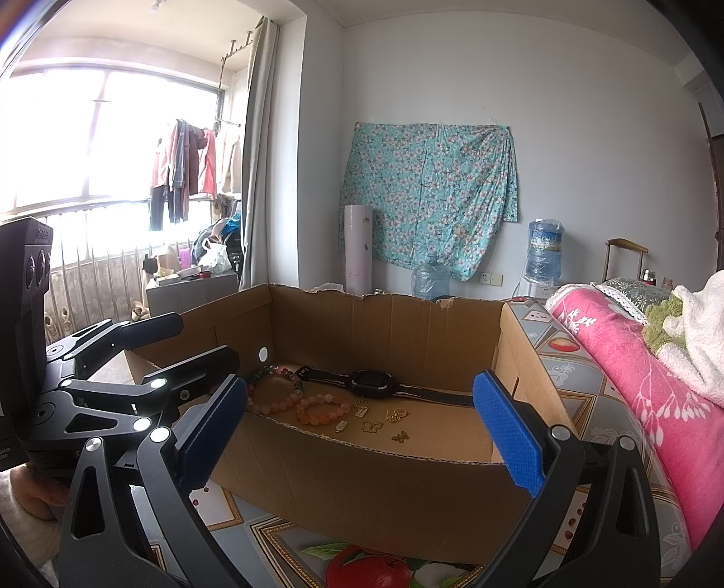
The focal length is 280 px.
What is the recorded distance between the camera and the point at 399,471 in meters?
0.09

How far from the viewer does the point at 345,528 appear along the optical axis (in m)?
0.12

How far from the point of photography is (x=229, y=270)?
5.109ft

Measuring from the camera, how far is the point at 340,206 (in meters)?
2.22

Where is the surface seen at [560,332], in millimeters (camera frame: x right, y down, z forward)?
(376, 55, 418)

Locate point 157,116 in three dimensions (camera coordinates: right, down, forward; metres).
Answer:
(-1.937, -1.794, 1.681)

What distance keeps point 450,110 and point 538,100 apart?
72.5cm

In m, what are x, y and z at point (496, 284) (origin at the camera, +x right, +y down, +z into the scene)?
(1.032, -0.136, 1.920)

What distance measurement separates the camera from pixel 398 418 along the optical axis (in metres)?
0.26

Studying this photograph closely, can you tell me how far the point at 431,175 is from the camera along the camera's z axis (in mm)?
1890

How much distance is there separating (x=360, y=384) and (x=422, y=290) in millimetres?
1766

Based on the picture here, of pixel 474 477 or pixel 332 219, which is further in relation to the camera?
pixel 332 219

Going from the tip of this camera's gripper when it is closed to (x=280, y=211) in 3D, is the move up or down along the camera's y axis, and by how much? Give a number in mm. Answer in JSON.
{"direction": "up", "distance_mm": 651}

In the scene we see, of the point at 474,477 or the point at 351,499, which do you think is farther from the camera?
the point at 351,499

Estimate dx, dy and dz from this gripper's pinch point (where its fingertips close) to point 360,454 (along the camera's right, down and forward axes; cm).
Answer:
(-0.1, 2.2, -3.4)

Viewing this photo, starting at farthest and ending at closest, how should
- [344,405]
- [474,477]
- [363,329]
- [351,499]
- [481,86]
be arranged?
[481,86] → [363,329] → [344,405] → [351,499] → [474,477]

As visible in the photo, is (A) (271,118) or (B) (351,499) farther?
(A) (271,118)

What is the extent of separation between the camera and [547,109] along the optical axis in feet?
4.32

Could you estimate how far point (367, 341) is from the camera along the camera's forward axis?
0.33 metres

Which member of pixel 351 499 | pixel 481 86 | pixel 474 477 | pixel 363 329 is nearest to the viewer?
pixel 474 477

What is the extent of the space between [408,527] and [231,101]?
11.988 feet

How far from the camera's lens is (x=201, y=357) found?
0.12 m

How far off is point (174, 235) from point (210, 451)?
2.73 m

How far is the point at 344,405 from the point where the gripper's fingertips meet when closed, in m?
0.16

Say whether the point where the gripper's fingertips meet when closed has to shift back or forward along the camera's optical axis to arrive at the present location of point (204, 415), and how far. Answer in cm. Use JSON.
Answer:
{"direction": "back", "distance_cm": 5.8}

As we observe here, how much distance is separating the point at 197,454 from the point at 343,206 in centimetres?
232.1

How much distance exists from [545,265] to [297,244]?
1653 mm
